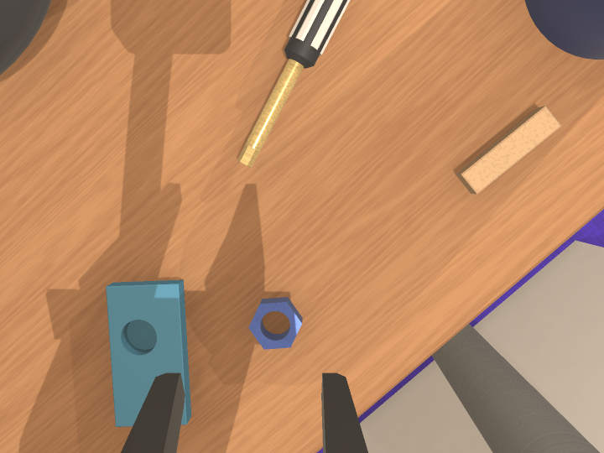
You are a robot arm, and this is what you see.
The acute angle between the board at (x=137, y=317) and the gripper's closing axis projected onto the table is 88°.
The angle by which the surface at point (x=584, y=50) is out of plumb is 1°.
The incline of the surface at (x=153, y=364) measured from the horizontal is 0°.
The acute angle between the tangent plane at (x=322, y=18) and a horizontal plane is 7°.
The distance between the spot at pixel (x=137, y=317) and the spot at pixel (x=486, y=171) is 8.1 inches.
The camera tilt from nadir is 5°.
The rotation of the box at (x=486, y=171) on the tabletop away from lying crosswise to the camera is 40°.
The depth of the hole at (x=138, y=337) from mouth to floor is 0.4 inches.
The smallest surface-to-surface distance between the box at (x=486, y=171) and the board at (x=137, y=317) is 6.5 inches.
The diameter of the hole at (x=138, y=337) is 0.8 inches.
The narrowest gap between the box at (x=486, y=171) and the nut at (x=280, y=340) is 4.6 inches.
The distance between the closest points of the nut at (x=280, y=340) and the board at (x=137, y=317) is 1.5 inches.
